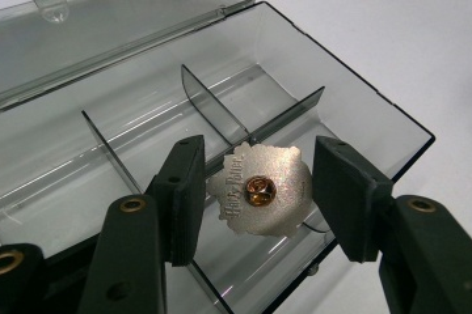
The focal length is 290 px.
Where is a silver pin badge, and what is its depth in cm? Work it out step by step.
Pixel: (264, 189)
Edges: (256, 235), (263, 146)
Apparent size = sqrt((263 - 256)^2 + (235 - 146)^2) = 89 px
Physical size: about 3.2 cm
Depth = focal length * physical size / apparent size = 290 * 3.2 / 89 = 10.4 cm
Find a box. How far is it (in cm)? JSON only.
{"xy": [157, 117], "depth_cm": 17.1}
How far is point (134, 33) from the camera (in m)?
0.204
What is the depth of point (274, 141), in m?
0.172
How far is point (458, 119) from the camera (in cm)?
20.9
